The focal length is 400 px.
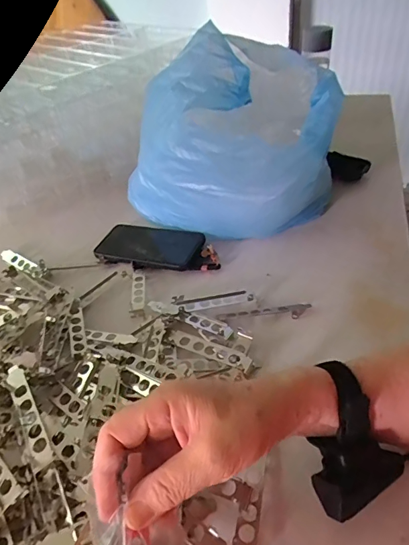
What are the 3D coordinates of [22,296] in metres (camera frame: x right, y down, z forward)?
(-0.251, 0.033, 0.559)

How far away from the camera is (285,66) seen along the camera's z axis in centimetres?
58.8

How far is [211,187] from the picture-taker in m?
0.499

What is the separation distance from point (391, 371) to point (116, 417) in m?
0.222

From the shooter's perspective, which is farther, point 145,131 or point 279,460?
point 145,131

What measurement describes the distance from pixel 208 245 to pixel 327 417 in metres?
0.326

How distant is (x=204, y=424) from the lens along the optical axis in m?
0.262

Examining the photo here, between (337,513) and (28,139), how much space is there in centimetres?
65.0

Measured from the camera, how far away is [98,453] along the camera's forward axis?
25.6 centimetres

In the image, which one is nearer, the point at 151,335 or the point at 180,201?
the point at 151,335

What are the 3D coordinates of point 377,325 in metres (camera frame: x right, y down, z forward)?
(0.200, 0.062, 0.467)

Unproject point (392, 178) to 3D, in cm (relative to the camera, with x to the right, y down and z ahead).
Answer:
(31.7, -15.9, 68.1)

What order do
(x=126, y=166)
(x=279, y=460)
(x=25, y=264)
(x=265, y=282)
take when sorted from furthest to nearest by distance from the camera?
(x=126, y=166) → (x=25, y=264) → (x=265, y=282) → (x=279, y=460)

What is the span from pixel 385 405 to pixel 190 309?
251 millimetres

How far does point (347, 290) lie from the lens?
1.685 ft

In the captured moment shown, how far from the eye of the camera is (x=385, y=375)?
329 millimetres

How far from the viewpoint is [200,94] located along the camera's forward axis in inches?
19.76

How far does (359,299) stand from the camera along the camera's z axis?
0.503 metres

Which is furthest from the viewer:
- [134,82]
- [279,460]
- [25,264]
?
[134,82]

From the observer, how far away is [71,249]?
75.7 cm

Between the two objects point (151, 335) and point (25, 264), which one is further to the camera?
point (25, 264)

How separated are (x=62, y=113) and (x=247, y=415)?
0.576 meters

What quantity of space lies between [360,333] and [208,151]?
268mm
